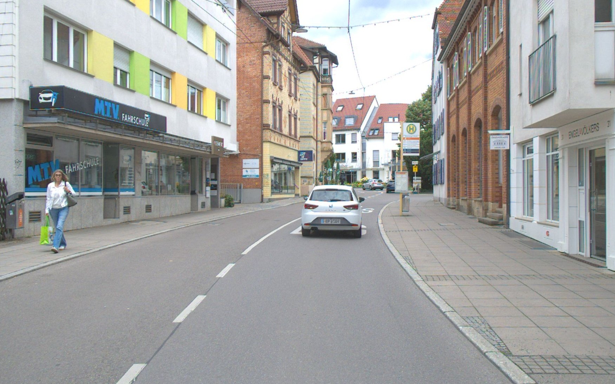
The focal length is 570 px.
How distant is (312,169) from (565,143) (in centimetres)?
4363

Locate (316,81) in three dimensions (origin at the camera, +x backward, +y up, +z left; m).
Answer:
(-58.65, 10.93, -0.92)

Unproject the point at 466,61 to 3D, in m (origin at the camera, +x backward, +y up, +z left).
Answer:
(-24.83, 5.48, -7.01)

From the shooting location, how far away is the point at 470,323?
633 centimetres

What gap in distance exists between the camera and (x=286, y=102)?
44967 mm

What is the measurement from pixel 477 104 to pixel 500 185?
4.32 metres

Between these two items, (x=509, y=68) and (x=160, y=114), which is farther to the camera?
(x=160, y=114)

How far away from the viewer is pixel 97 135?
16966 mm

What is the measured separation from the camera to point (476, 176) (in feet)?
77.2

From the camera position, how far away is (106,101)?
1686 centimetres

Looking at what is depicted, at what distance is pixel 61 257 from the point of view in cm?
1141

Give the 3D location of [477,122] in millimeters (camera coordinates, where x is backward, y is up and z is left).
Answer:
(-23283, 2745, -6995)

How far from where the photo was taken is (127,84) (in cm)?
2084

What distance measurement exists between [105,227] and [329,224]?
7.53 m

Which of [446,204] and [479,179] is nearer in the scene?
[479,179]

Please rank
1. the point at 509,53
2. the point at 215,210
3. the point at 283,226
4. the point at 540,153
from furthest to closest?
1. the point at 215,210
2. the point at 283,226
3. the point at 509,53
4. the point at 540,153

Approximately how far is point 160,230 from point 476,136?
13.4 metres

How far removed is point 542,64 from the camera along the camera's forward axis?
37.0 feet

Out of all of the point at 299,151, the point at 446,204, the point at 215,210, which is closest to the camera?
the point at 215,210

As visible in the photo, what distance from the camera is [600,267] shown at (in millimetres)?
10045

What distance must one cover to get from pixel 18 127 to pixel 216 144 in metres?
11.8

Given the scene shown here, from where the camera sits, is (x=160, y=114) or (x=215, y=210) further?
(x=215, y=210)

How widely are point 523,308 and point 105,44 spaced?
1609 centimetres
